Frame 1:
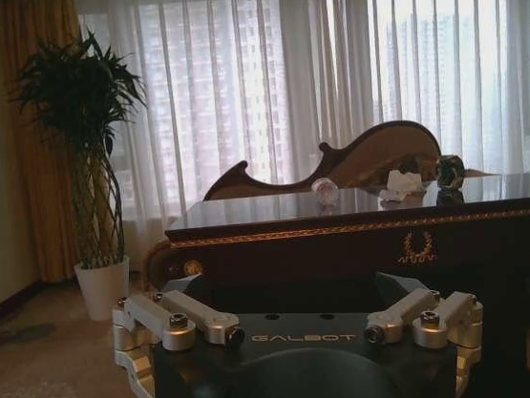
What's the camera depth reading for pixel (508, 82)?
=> 3.10 meters
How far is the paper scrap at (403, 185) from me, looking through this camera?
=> 1.09 meters
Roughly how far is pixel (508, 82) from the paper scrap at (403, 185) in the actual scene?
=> 2.77 meters
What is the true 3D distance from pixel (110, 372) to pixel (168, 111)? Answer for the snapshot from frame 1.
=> 1.93 meters
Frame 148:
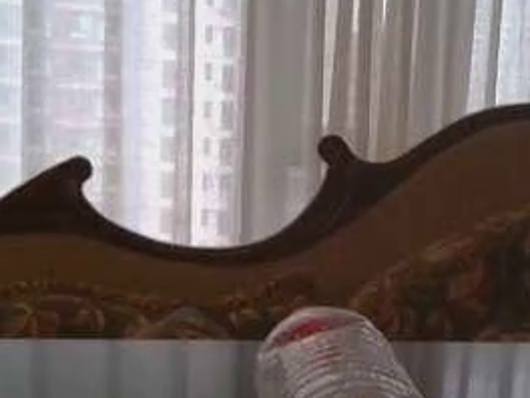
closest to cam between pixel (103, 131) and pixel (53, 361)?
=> pixel (53, 361)
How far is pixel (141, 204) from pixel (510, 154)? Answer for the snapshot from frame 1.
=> 3.14 meters
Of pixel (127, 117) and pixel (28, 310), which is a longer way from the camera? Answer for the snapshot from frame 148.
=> pixel (127, 117)
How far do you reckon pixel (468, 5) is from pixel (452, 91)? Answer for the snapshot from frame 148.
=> 0.26 meters
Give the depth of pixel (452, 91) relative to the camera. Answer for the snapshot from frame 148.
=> 2.46 meters
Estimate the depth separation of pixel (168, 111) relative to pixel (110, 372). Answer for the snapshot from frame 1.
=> 1.21 meters
